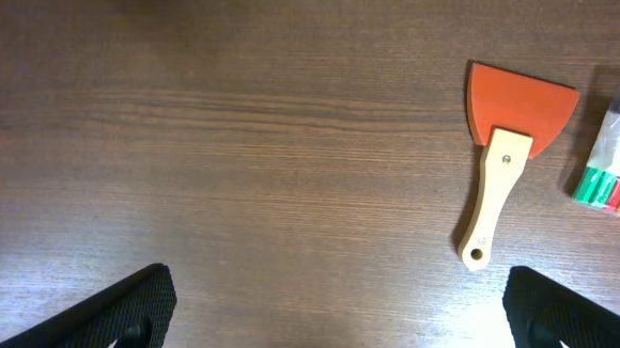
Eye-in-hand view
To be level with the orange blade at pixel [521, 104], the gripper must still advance 9.0 inches.
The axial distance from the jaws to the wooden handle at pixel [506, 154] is 8.1 inches.
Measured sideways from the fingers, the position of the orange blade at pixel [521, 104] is 6.5 inches right.
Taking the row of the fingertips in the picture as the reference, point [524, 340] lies below it.
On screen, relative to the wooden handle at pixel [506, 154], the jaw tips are lower.
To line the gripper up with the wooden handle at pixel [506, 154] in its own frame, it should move 5.9 inches right and 2.2 inches down.
